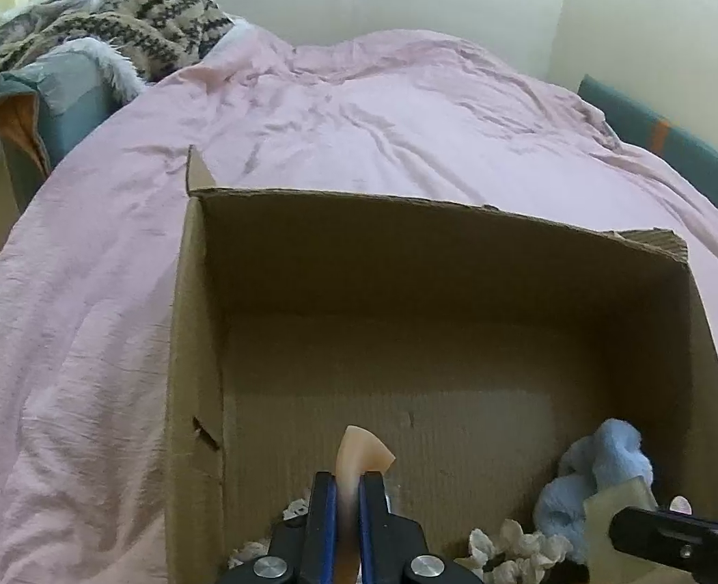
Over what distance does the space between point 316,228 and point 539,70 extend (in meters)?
1.846

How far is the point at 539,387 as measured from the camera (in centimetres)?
25.7

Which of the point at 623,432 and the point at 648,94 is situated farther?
the point at 648,94

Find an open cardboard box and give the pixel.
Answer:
[194,345]

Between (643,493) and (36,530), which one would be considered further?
(36,530)

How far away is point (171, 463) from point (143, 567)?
0.119 metres

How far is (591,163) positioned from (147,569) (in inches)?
45.01

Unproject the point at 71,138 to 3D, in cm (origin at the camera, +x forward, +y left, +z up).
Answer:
(38.3, 32.4, 19.6)

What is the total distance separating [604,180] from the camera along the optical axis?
0.831 meters

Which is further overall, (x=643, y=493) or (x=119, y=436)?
(x=119, y=436)

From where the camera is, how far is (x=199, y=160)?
0.174m

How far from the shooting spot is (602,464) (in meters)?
0.188

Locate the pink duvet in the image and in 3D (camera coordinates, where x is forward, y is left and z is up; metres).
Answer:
(78,317), at (0.271, 0.213, -0.010)

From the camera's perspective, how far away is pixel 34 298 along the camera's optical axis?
25.7cm

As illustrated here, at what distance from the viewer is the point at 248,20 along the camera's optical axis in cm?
123.9

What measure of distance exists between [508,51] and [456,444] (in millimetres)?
1763

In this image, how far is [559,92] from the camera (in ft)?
4.010

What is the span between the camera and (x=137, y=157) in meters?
0.413

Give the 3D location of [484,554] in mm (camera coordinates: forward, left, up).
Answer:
(183, -68, -135)
